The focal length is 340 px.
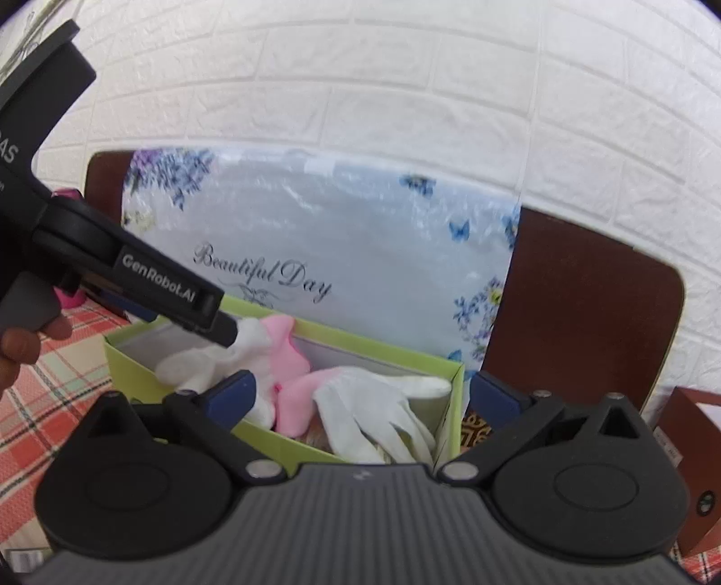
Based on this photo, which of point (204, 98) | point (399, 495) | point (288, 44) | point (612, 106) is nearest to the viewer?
point (399, 495)

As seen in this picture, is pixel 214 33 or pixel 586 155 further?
pixel 214 33

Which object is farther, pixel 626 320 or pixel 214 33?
pixel 214 33

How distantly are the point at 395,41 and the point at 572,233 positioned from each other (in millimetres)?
252

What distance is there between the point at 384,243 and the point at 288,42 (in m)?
0.259

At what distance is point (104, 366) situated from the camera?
0.298 metres

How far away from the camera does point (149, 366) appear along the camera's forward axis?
0.851 feet

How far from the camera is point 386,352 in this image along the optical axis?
0.307 meters

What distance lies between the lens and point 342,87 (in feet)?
0.959

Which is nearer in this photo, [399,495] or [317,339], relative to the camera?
[399,495]

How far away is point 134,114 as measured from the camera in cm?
36.8

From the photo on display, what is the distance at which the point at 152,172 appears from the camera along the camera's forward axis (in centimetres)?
34.8

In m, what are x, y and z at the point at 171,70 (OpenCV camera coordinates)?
(-0.270, -0.314, 0.336)

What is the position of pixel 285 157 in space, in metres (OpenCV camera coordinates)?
(-0.076, -0.134, 0.307)

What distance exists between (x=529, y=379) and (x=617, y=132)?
0.862ft

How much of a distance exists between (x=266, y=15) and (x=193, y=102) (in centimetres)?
14.5

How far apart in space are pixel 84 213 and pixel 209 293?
0.059 meters

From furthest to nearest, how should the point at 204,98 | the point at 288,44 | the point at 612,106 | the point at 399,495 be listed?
1. the point at 204,98
2. the point at 288,44
3. the point at 612,106
4. the point at 399,495

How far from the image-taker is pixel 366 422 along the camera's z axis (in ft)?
0.701

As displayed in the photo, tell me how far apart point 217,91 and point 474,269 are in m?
0.357

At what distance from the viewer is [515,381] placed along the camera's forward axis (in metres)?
0.288

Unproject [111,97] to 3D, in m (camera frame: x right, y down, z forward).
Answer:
(-0.427, -0.334, 0.375)

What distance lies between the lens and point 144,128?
1.204 feet
